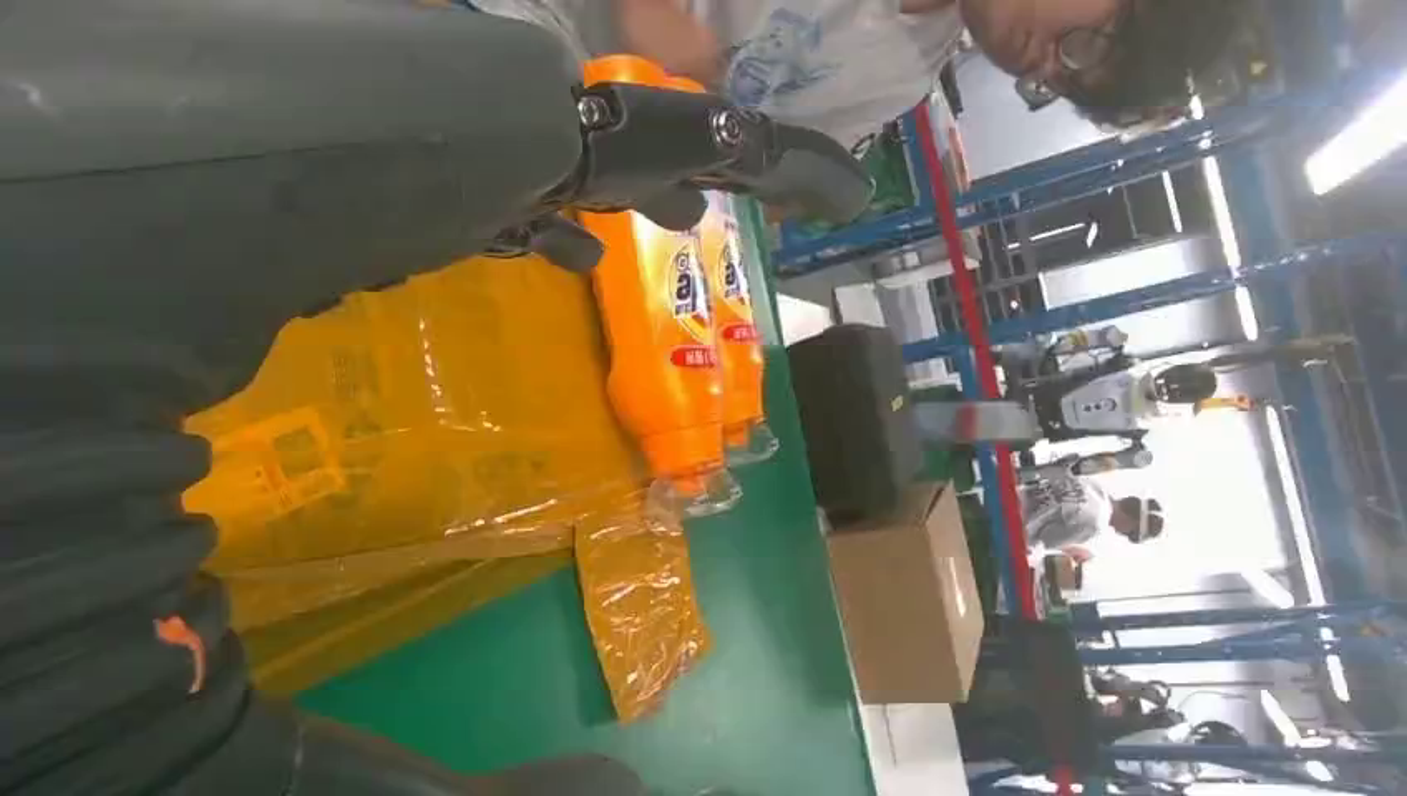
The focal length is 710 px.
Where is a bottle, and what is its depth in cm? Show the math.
Pixel: (647, 277)
Edge pixels: (610, 369), (715, 352)
Size in pixels = √((715 − 610)² + (369 − 352)²) = 106 px
Physical size ≈ 6.8 cm
Distance = focal length × physical size ÷ size in pixels = 710 × 6.8 ÷ 106 = 45.5 cm
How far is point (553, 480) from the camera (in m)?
0.404
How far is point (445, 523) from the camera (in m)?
0.326
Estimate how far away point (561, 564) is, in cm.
40.8
